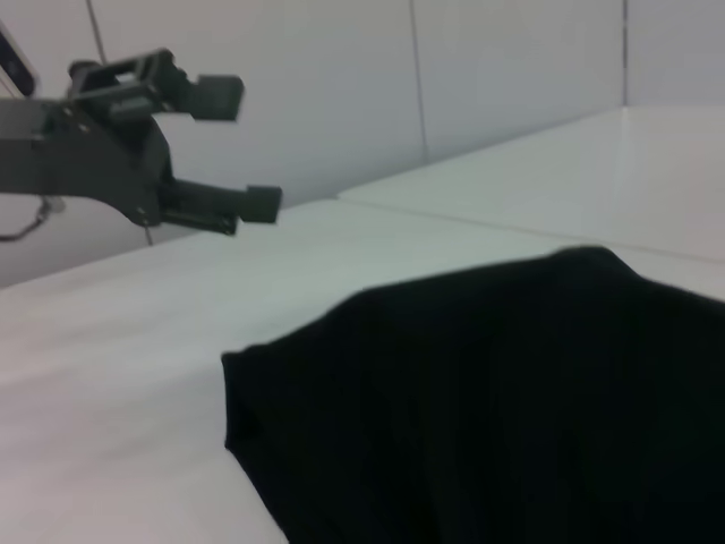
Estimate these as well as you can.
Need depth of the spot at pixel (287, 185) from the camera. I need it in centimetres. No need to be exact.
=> 85 cm.
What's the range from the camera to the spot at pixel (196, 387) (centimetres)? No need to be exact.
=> 39 cm.
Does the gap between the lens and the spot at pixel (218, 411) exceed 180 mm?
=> Yep.
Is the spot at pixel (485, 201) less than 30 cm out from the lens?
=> Nope.
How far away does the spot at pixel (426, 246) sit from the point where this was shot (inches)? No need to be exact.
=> 23 in.
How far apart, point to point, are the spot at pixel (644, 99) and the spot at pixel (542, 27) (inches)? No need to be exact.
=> 8 in.
